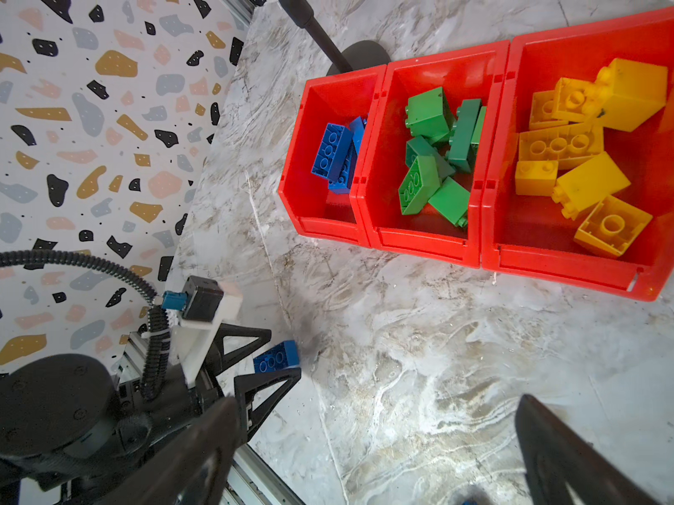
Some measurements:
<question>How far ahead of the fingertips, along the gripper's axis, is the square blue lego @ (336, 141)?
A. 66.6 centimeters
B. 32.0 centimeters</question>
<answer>B</answer>
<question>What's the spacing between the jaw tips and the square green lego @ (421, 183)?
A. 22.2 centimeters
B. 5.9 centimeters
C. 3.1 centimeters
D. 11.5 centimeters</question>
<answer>A</answer>
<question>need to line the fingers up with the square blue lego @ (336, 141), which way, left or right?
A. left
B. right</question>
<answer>A</answer>
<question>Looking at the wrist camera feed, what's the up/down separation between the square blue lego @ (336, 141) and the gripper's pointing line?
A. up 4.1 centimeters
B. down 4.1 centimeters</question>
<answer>A</answer>
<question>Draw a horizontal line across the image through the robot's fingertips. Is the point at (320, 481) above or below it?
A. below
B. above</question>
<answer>A</answer>
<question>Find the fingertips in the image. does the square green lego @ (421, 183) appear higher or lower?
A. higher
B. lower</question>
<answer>A</answer>
